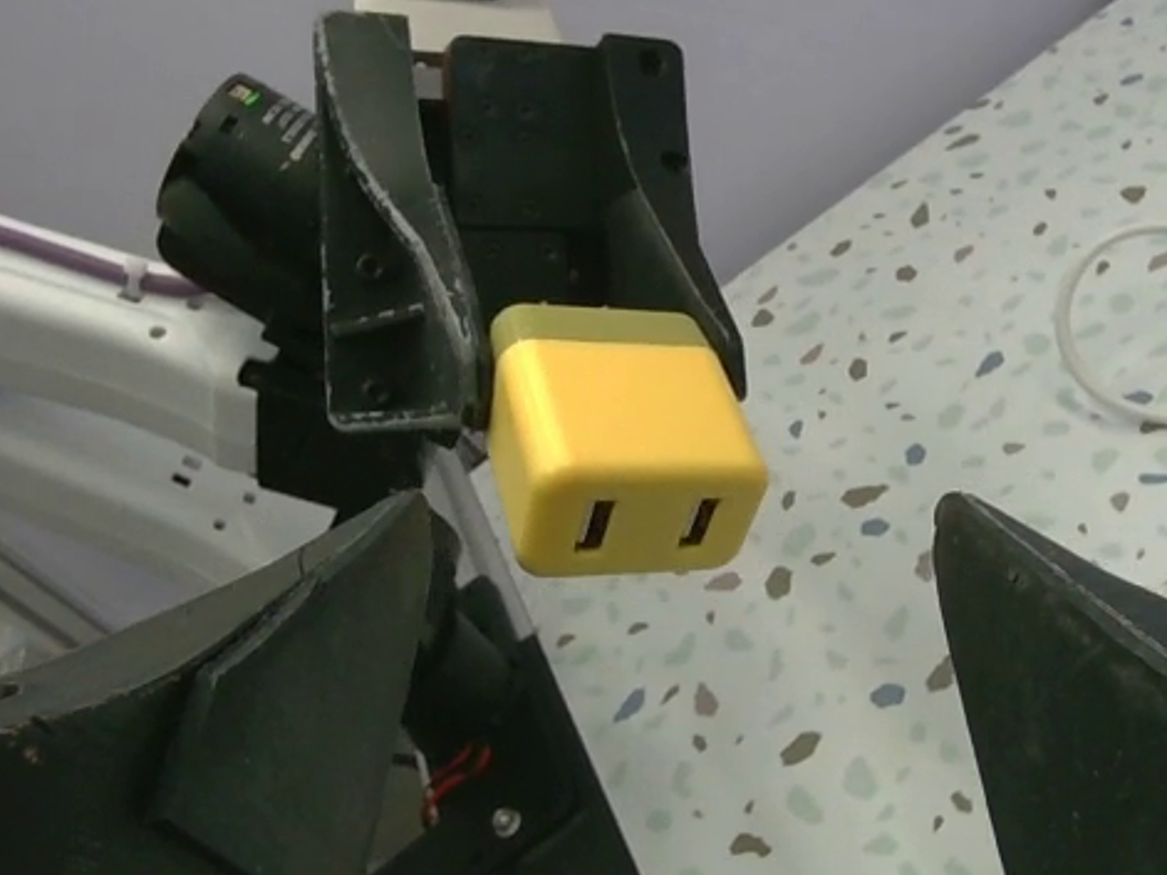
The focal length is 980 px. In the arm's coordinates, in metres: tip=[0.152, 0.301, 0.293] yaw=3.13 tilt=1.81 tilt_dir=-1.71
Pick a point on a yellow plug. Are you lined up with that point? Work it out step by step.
Yellow plug: at (623, 449)
Where the gripper would land if lowered straight down: (679, 518)
Offset right in the image ≈ -0.003 m
Offset up in the image ≈ 0.005 m
Image right, in the arm's axes = (cos(yaw), sin(yaw)) = (cos(3.13), sin(3.13)) = (-1.000, 0.012)
Image up, in the arm's axes = (-sin(yaw), cos(yaw)) = (-0.012, -1.000)
Move = offset right × image right + offset up × image up = -0.003 × (-1.000, 0.012) + 0.005 × (-0.012, -1.000) = (0.003, -0.005) m
New position = tip + move = (0.152, 0.301) + (0.003, -0.005) = (0.155, 0.296) m
Distance to move = √(0.003² + (-0.005)²) = 0.006 m
Lined up (within 0.02 m)? 0.006 < 0.02, so yes
